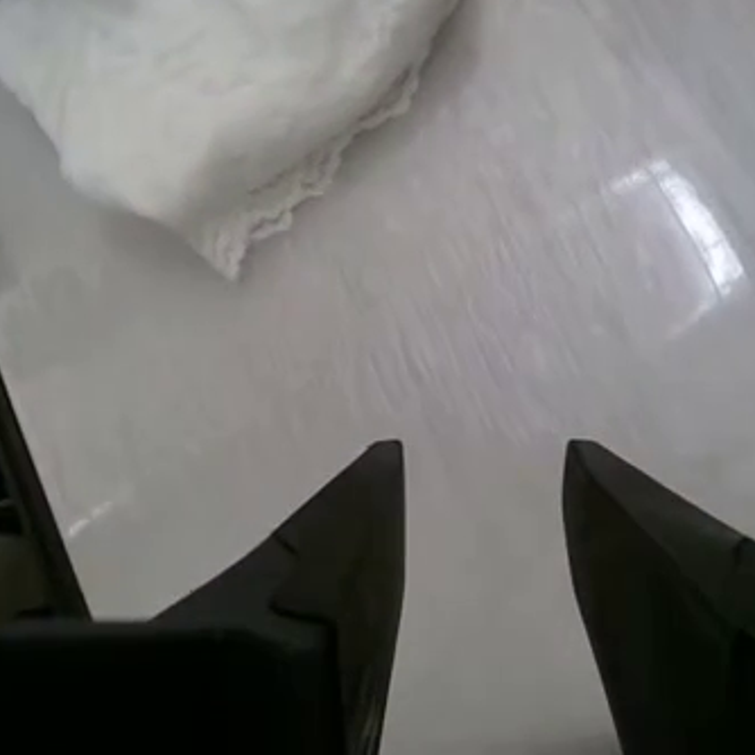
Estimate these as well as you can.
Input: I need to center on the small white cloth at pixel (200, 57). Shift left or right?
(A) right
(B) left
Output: (B)
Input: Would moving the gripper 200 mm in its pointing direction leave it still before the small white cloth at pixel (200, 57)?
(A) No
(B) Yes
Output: (B)
